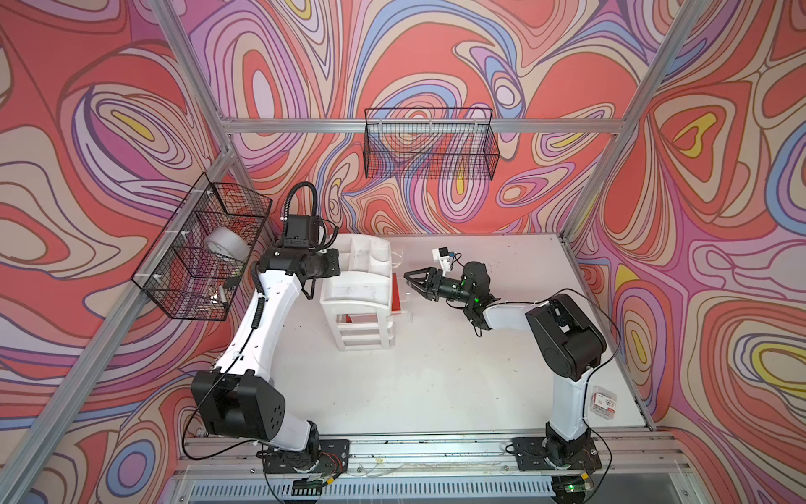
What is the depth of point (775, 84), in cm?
55.5
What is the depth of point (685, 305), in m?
0.731
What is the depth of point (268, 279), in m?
0.518
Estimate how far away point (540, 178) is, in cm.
108.0
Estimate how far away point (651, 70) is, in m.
0.805
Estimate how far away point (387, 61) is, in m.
0.811
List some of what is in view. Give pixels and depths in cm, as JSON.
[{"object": "white tape roll", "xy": [225, 242], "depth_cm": 74.9}, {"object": "small red white packet", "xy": [603, 401], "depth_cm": 81.1}]
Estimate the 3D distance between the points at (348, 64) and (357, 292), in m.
0.604
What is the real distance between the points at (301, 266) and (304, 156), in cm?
59.8
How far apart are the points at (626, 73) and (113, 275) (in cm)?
129.0
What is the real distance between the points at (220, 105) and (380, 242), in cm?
59.7
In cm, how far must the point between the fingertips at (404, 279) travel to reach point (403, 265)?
9.2
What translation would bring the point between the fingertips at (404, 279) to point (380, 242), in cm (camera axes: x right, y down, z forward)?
-7.0, -10.6, 2.1
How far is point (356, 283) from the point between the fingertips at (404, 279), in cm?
13.5
